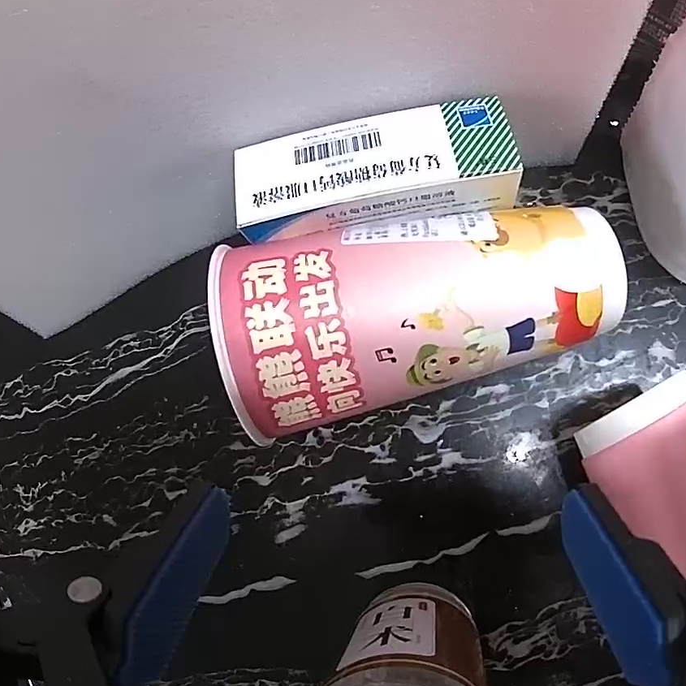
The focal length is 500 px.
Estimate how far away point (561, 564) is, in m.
0.228
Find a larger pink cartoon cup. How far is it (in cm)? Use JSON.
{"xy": [326, 325], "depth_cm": 17.9}
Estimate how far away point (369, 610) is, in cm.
20.4
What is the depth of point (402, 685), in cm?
11.7
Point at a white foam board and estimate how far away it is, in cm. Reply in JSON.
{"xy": [24, 84], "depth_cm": 11.8}
